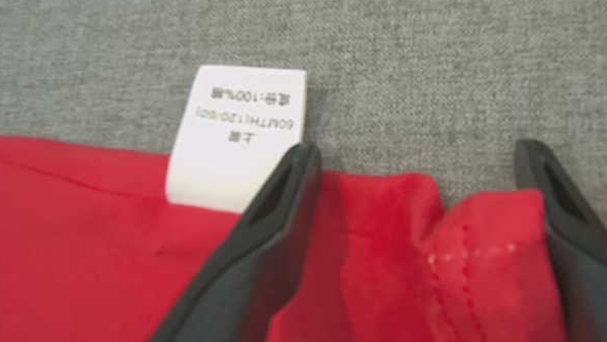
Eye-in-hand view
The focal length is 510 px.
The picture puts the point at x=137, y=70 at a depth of 13 centimeters.
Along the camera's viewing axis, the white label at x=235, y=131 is 11 centimeters out.
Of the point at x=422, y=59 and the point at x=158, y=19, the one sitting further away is the point at x=158, y=19.
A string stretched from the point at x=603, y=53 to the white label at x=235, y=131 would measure 8 centimeters.
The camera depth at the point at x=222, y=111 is 12 centimeters.
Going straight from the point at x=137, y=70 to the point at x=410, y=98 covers 7 centimeters.
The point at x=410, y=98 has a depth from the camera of 10 centimeters.
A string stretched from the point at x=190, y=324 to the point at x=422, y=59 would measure 7 centimeters.
